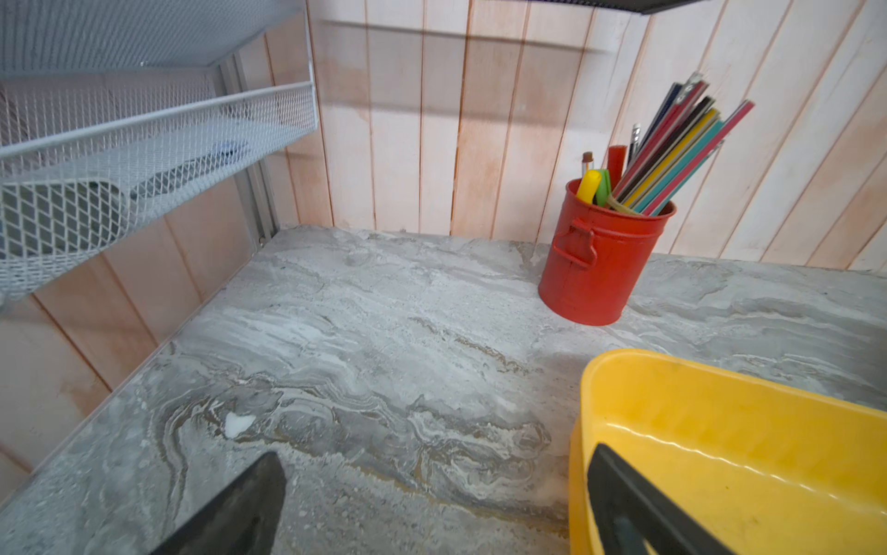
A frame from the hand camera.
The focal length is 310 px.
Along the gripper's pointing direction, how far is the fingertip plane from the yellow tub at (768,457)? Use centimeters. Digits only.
7.4

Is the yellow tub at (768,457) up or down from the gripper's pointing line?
down

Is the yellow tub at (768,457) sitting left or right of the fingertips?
right

